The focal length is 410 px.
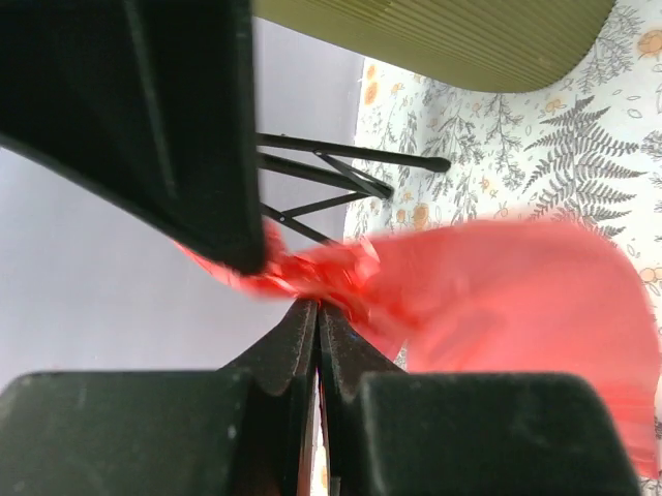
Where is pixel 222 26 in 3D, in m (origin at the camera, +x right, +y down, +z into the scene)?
(-0.023, -0.051, 0.091)

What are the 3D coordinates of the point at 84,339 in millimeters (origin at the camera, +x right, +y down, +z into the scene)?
(-309, 114, 520)

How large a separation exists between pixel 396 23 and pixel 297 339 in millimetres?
292

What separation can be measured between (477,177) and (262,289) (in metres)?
0.374

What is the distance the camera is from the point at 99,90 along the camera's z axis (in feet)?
0.299

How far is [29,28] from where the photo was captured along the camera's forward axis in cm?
8.1

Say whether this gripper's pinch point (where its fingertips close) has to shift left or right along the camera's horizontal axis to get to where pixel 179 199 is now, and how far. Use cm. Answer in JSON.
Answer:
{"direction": "left", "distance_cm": 3.7}

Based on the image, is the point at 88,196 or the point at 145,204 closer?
the point at 145,204

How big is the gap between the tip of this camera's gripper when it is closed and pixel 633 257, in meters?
0.285

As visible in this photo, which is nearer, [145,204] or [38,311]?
[145,204]

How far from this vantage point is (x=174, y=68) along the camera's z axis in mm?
93

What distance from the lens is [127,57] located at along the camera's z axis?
90 mm

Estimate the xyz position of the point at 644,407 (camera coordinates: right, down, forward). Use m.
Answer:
(0.240, 0.116, 0.298)

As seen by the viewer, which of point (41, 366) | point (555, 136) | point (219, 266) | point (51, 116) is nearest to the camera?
point (51, 116)

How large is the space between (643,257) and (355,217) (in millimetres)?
402

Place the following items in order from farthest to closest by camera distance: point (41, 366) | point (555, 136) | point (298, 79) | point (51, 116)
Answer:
1. point (298, 79)
2. point (41, 366)
3. point (555, 136)
4. point (51, 116)

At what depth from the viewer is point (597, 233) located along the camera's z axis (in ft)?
1.084

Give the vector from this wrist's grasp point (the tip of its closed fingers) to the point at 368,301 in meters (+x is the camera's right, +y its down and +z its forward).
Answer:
(0.020, 0.002, 0.013)

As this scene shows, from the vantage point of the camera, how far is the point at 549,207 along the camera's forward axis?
1.212 ft

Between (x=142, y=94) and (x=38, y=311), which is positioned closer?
(x=142, y=94)

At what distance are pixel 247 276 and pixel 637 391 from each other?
1.074 ft

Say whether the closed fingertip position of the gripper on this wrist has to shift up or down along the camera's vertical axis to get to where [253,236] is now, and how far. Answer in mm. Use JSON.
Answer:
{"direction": "up", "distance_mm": 23}

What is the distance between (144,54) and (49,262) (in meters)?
0.518

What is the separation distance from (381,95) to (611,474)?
66.2cm

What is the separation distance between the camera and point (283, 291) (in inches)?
5.59

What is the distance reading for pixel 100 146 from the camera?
97mm

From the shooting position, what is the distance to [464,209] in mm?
456
